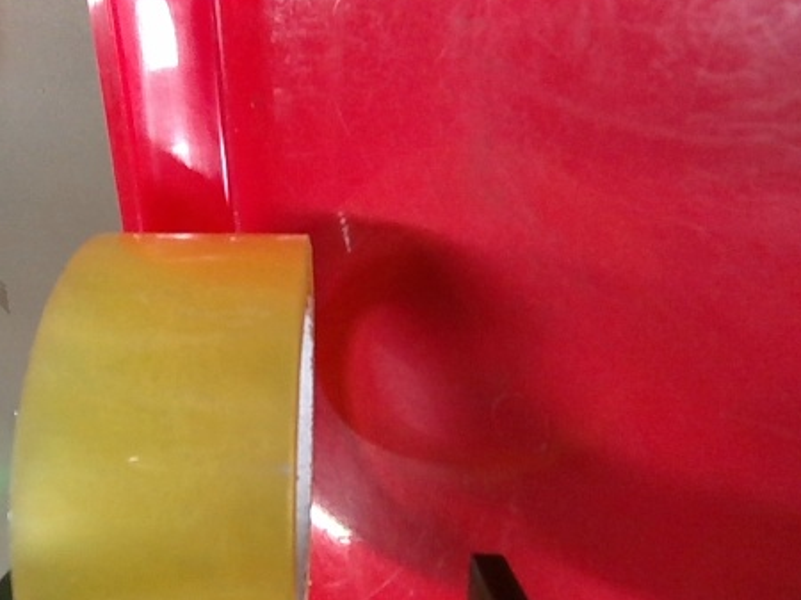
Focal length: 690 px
Question: Which way and how far, horizontally and vertically, to line the fingers up with the tray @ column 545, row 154?
[A] left: 2.3 in / down: 3.8 in
[B] right: 2.3 in / up: 3.8 in
[C] right: 2.3 in / down: 3.8 in
[D] left: 2.3 in / up: 3.8 in
Answer: [B] right: 2.3 in / up: 3.8 in

Question: Need the vertical delta between the gripper's pointing axis and the tape in end-effector coordinates.
[A] up: 1.6 in
[B] down: 1.6 in
Answer: [A] up: 1.6 in

Question: sideways move needed to align with the tape?
Answer: Left: 0.5 in

Question: Give me the range from the camera to the tape.
[A] 4.5 in
[B] 2.1 in
[C] 1.0 in
[D] 9.8 in
Answer: [A] 4.5 in

